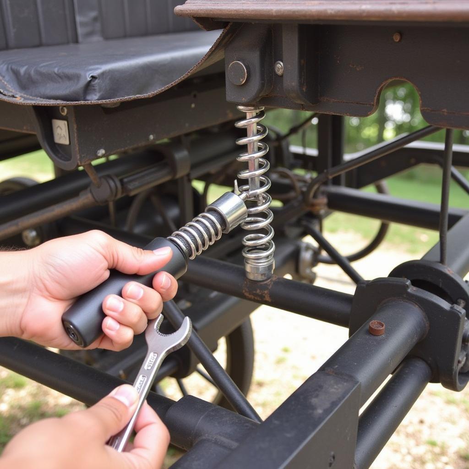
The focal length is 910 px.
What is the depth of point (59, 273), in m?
0.763
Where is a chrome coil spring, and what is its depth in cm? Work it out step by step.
Position in the image: (255, 196)
Edge pixels: (251, 106), (259, 279)
Size in pixels = √((259 - 251)² + (279 - 106)²) = 173 px
True size ≈ 16.5 cm
Depth = focal length × true size / size in pixels = 910 × 16.5 / 173 = 86.8 cm
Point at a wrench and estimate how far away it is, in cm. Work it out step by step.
Position in the image: (151, 368)
Edge pixels: (115, 448), (186, 317)
Size in pixels = √((186 - 115)² + (448 - 317)²) = 149 px
True size ≈ 11.9 cm
Depth = focal length × true size / size in pixels = 910 × 11.9 / 149 = 72.7 cm
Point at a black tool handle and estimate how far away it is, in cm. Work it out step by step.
Position in the image: (92, 300)
Edge pixels: (65, 330), (178, 247)
Size in pixels = √((178 - 65)² + (330 - 247)²) = 140 px
True size ≈ 11.0 cm
Depth = focal length × true size / size in pixels = 910 × 11.0 / 140 = 71.5 cm
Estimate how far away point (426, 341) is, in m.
0.839
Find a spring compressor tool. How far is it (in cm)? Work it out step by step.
Position in the image: (200, 233)
Edge pixels: (73, 340), (268, 168)
Size in pixels = √((268 - 73)² + (340 - 168)²) = 260 px
True size ≈ 22.4 cm
Depth = focal length × true size / size in pixels = 910 × 22.4 / 260 = 78.4 cm
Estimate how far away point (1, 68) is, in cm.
90.2
